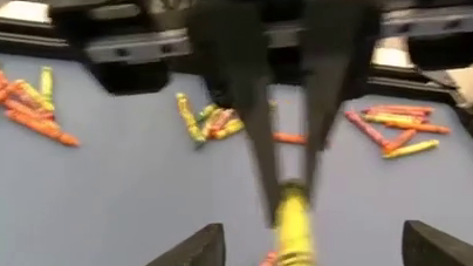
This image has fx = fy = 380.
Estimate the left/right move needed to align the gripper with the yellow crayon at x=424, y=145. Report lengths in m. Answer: 0.171 m to the right
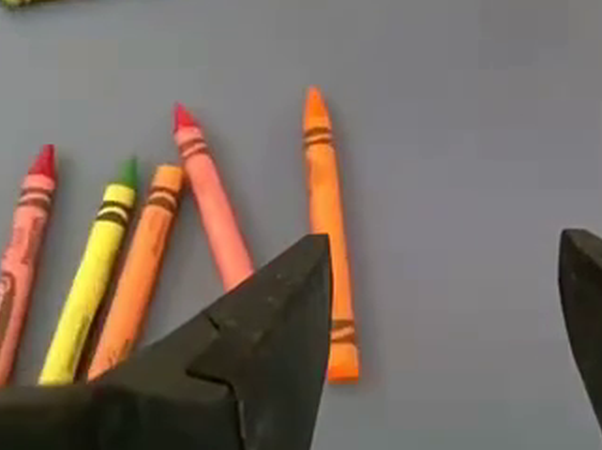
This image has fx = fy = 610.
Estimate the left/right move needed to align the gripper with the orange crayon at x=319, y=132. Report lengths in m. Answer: 0.032 m to the left
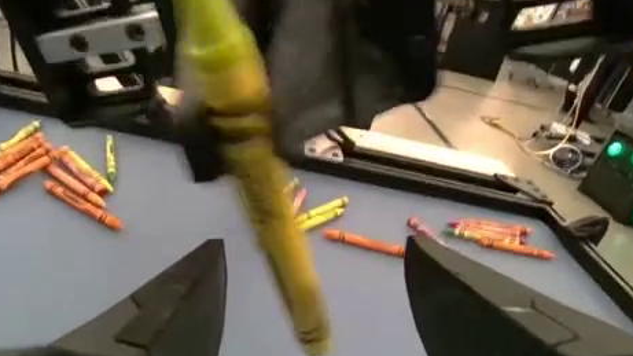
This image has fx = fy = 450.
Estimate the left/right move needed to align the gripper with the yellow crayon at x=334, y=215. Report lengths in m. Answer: 0.056 m to the right
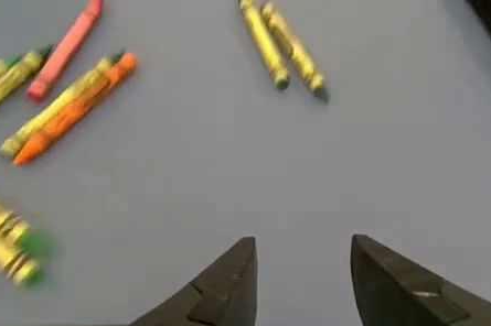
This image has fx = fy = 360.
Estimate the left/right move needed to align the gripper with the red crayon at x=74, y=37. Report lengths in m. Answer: 0.133 m to the left
